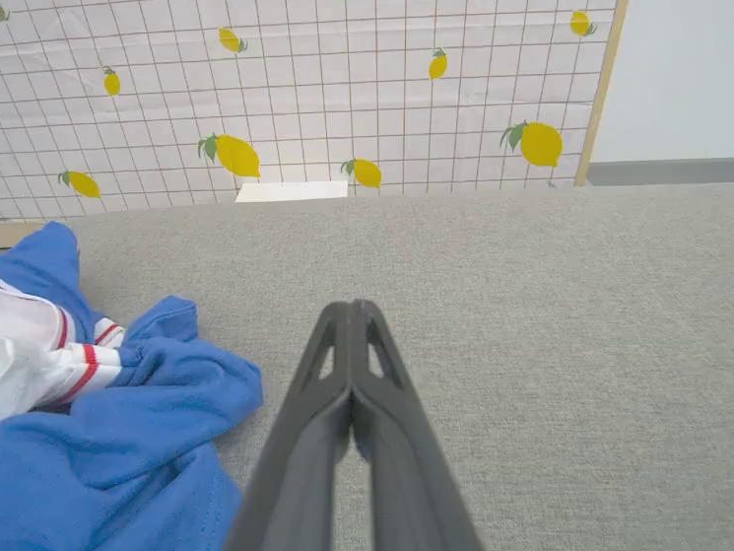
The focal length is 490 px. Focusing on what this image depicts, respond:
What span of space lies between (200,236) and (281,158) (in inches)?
20.47

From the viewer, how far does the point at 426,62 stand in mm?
794

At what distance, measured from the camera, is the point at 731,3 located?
894mm

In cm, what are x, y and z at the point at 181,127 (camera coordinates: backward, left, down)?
(-84.7, 33.1, -26.5)

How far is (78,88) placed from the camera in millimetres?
799

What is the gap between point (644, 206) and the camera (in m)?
0.411

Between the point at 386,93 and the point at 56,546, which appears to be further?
the point at 386,93

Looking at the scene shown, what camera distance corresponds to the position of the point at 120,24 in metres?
0.743

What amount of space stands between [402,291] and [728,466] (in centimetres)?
18.6

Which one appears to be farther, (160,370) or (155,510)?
(160,370)

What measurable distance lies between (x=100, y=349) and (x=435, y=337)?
0.588 ft

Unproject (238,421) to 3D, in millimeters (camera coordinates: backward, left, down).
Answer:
(-224, 61, 69)

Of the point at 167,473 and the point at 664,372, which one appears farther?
the point at 664,372

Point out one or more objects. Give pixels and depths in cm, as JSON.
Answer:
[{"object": "garment", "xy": [37, 477], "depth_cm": 17.8}]

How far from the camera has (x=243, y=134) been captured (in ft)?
2.818

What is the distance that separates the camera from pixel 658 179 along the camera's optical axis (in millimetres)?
1099

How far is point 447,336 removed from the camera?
0.287 metres

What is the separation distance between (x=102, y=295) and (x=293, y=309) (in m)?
0.147
